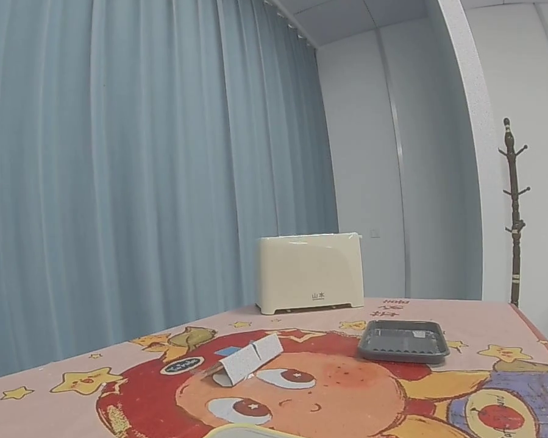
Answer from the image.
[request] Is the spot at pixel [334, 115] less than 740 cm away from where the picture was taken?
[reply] yep
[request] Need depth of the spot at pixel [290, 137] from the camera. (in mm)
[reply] 2266 mm
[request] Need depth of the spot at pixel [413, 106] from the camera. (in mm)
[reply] 2700 mm
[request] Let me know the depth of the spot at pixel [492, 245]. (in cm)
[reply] 150.8 cm
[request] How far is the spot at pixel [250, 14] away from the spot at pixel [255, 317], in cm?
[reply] 214.6 cm
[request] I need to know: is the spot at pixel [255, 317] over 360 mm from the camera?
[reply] yep
